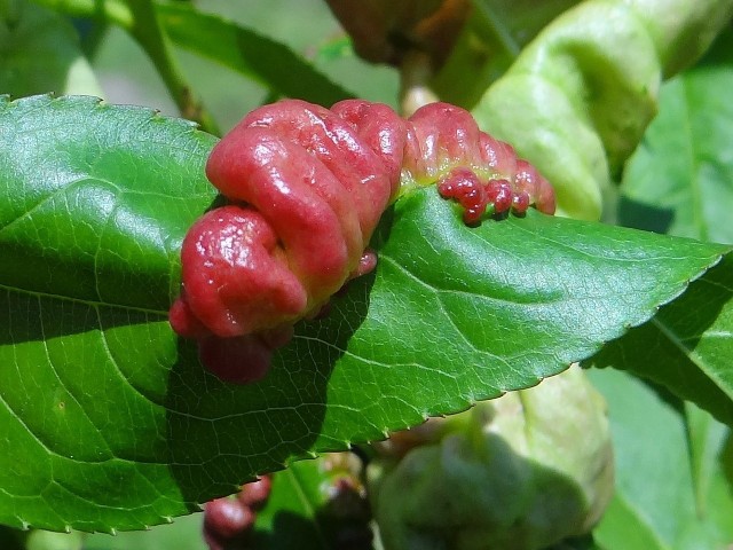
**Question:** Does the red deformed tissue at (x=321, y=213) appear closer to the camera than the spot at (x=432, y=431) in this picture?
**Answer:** yes

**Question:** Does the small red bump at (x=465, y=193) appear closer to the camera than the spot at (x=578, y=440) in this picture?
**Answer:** yes

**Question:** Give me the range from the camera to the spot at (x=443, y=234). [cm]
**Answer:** It's roughly 16.1cm from the lens.

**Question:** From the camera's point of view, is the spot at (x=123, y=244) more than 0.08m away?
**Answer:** yes

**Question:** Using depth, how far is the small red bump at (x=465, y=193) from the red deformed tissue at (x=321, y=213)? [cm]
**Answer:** About 2.1cm.

